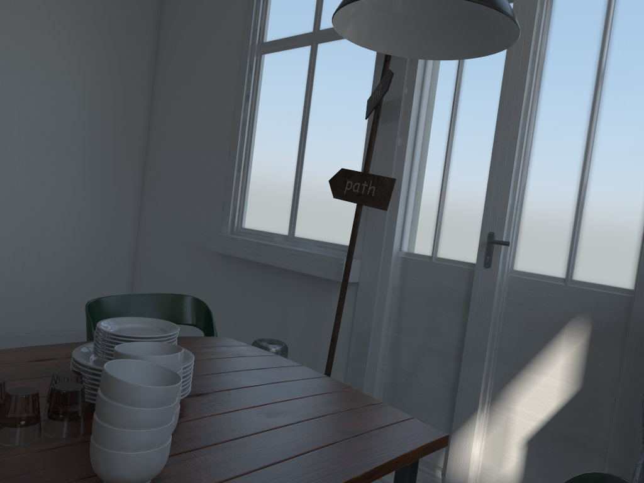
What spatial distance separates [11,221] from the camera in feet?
15.1

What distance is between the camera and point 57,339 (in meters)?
4.95

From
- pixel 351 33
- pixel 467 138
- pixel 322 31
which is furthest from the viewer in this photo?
pixel 322 31

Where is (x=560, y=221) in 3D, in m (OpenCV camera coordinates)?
(1.08, -0.14, 2.53)

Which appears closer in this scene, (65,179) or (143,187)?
(65,179)

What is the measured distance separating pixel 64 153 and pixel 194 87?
1.26 m

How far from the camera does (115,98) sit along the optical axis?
505cm

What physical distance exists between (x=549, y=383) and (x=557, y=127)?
117 centimetres

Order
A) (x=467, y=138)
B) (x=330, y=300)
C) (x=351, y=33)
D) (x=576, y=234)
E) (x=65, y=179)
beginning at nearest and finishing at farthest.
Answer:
(x=351, y=33) → (x=576, y=234) → (x=467, y=138) → (x=330, y=300) → (x=65, y=179)

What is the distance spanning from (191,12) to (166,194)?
1585 mm

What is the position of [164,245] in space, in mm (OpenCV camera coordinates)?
(-1405, -54, 4973)

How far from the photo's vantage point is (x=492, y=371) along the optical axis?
8.88 ft

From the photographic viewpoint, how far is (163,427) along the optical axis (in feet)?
3.26

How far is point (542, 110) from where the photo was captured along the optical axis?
261cm

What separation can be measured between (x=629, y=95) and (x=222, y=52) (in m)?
3.11

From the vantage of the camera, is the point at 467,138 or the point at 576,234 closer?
the point at 576,234

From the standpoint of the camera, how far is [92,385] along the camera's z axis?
131 cm

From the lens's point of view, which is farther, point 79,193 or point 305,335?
point 79,193

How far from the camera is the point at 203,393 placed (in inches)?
60.8

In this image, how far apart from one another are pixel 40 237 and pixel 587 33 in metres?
4.34

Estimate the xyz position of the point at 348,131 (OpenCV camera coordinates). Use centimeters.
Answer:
(16, -75, 351)

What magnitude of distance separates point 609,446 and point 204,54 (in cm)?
403

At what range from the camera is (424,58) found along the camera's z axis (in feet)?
7.46
